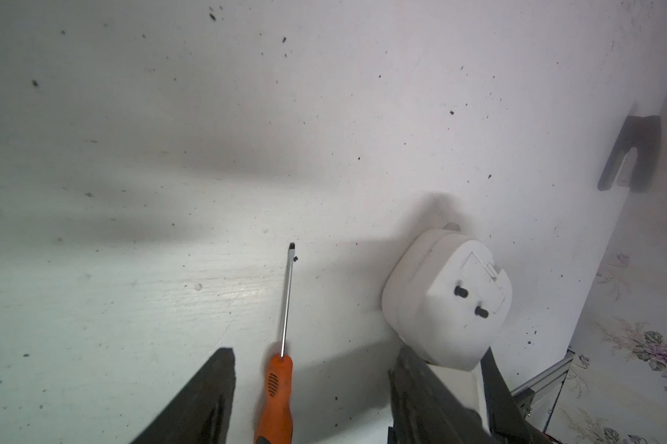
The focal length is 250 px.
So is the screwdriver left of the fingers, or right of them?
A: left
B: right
A: left
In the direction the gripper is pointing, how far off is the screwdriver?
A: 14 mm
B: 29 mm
B: 29 mm
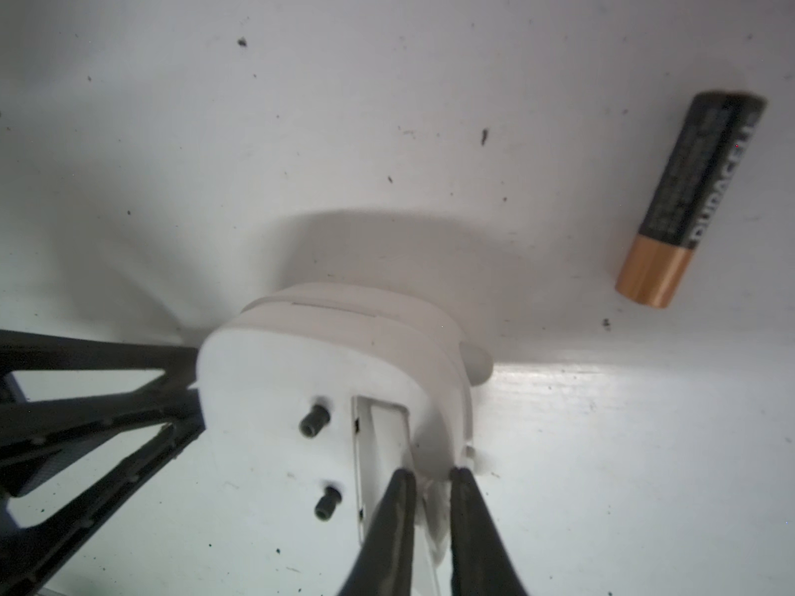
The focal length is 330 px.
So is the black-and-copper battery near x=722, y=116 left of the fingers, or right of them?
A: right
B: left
A: right
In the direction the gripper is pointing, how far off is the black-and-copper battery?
19 mm
